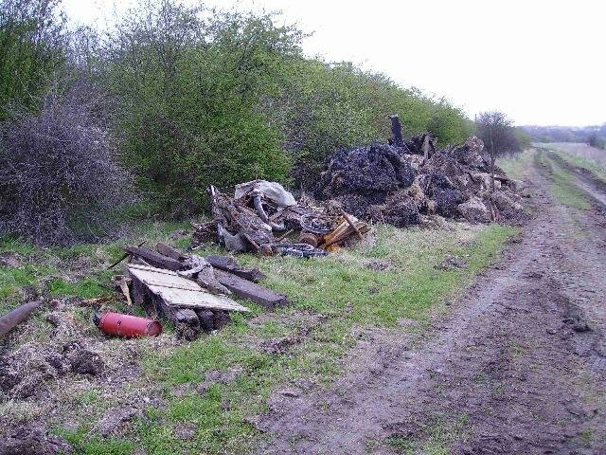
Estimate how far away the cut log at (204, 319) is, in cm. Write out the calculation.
Edges: (205, 309), (205, 331)
Actual size ≈ 28.4 cm
Size in pixels = 331 - 309 = 22 px
Focal length ≈ 570 px
Depth = focal length × actual size / size in pixels = 570 × 28.4 / 22 = 735.8 cm
